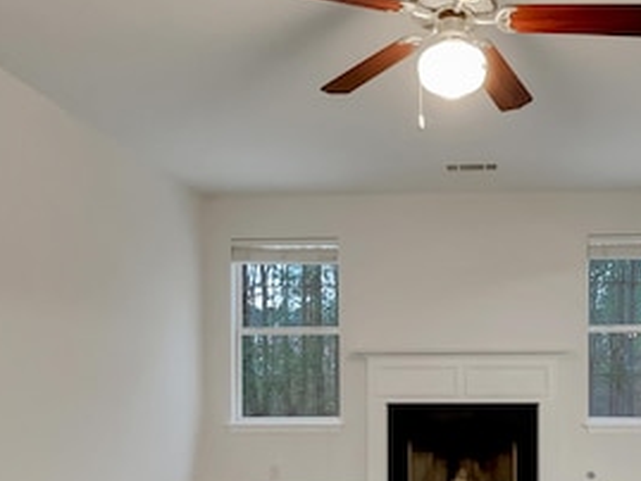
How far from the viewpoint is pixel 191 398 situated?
5533 mm

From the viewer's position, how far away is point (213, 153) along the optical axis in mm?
4772

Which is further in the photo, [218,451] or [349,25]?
[218,451]

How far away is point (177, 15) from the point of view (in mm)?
2918

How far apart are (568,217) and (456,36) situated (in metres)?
3.61

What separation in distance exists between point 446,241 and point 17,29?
334 centimetres

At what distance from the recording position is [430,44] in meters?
2.27

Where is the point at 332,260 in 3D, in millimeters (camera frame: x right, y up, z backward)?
(137, -197, -5842)

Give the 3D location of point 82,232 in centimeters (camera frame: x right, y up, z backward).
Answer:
(-128, 0, -423)

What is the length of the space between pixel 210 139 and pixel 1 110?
46.0 inches

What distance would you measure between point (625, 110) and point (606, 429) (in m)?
2.69

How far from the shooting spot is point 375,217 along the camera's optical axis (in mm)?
5720

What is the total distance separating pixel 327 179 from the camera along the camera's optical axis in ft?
17.5

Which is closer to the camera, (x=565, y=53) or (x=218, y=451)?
(x=565, y=53)

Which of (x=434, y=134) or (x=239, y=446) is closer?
(x=434, y=134)

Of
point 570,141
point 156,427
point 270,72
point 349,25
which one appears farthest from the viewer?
point 156,427

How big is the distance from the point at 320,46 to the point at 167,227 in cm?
261

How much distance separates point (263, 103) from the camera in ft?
12.5

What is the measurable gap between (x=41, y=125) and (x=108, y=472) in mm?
1978

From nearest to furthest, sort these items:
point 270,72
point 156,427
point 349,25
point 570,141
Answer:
1. point 349,25
2. point 270,72
3. point 570,141
4. point 156,427

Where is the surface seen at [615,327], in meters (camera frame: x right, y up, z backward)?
(2.40, -0.70, -5.26)

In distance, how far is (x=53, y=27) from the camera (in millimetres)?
3127

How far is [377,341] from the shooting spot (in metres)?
5.57
